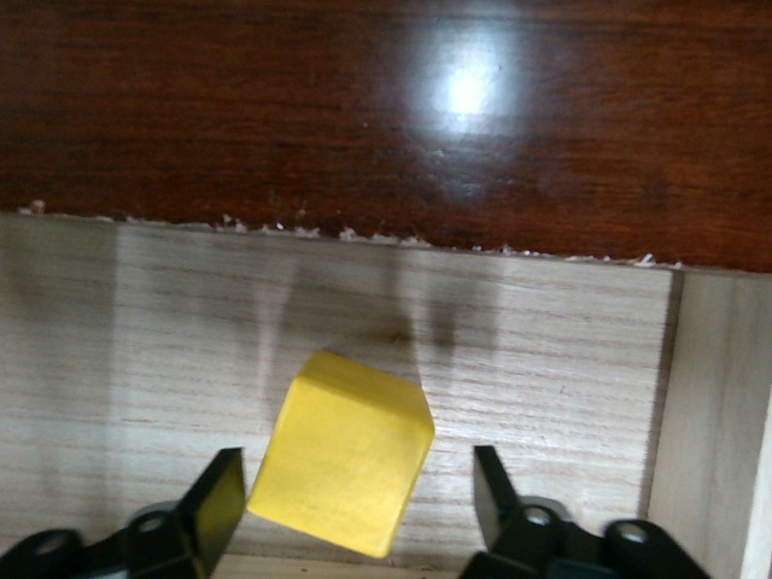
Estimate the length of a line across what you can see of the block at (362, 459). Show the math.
Physical size ~ 4.9 cm
Edge pixels: (275, 427), (417, 479)
Size in the image = sqrt((417 - 275)**2 + (479 - 427)**2) = 151 px
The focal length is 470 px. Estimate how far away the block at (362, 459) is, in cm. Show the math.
Distance = focal length * physical size / size in the image = 470 * 4.9 / 151 = 15.3 cm
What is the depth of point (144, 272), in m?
0.196
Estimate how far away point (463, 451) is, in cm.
20.3
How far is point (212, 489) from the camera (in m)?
0.126
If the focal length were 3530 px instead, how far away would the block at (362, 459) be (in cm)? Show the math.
Distance = focal length * physical size / size in the image = 3530 * 4.9 / 151 = 114.5 cm
